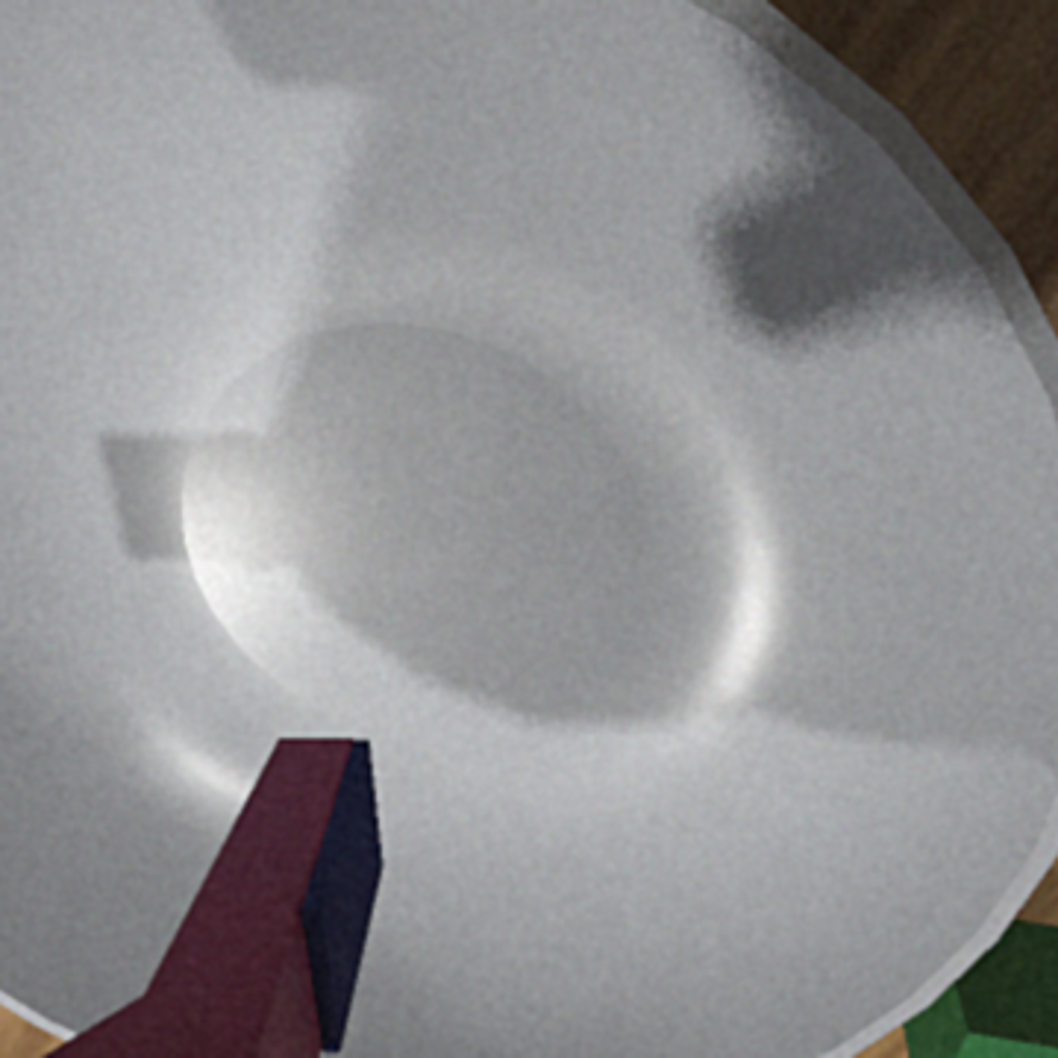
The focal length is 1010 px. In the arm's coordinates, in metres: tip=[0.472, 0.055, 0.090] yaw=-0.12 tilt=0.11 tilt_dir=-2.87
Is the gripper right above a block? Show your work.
Block: pixel (1021, 1003)
Going straight down, the gripper lands at: (728, 522)
Offset right in the image ≈ 0.056 m
Offset up in the image ≈ -0.084 m
Image right, in the arm's axes = (cos(yaw), sin(yaw)) = (cos(-0.12), sin(-0.12)) = (0.993, -0.120)
Image up, in the arm's axes = (-sin(yaw), cos(yaw)) = (0.120, 0.993)
Move = offset right × image right + offset up × image up = 0.056 × (0.993, -0.120) + (-0.084) × (0.120, 0.993) = (0.046, -0.090) m
Target = tip + move = (0.472, 0.055) + (0.046, -0.090) = (0.518, -0.035) m
Length of the move = √(0.046² + (-0.090)²) = 0.101 m
Lined up (within 0.02 m)? 0.101 ≥ 0.02, so no
